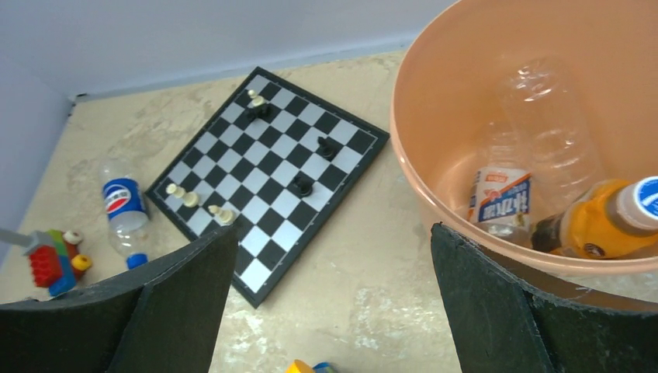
> quick check: the spot at pixel <501, 100> or the spot at pixel <368, 172> closer to cam?
The spot at pixel <501, 100>.
> quick check: the spot at pixel <361, 288> or the spot at pixel <66, 304> closer to cam?
The spot at pixel <66, 304>.
> quick check: the spot at pixel <346, 333> or the spot at pixel <250, 139> closer to cam?
The spot at pixel <346, 333>.
> need distance the spot at pixel <346, 333> to the spot at pixel <500, 145>
298 millimeters.
> How far into the scene is the spot at pixel <500, 145>, counting from the camera?
387 millimeters.
> What's the spatial distance between the spot at pixel <361, 288> and the spot at pixel <250, 139>?
312 millimeters.
> How far is the spot at pixel <501, 100> away from the spot at pixel <368, 172>?
216 millimeters.
